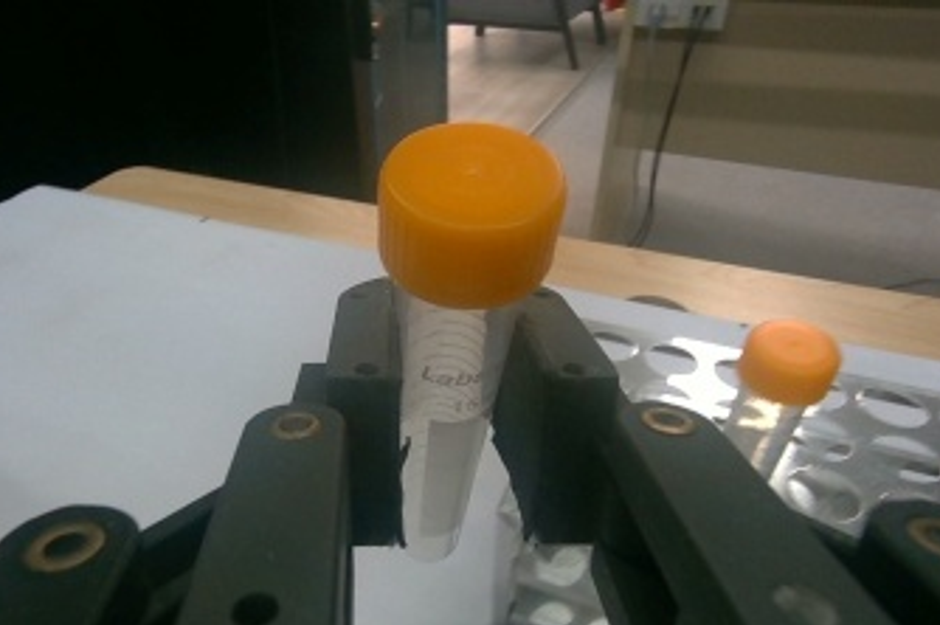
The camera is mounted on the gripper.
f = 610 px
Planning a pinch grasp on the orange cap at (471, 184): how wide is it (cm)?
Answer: 1.7 cm.
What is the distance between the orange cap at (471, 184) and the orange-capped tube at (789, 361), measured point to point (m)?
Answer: 0.124 m.
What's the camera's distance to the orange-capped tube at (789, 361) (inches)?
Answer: 5.7 in.
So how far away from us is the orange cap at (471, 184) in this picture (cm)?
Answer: 5.9 cm.
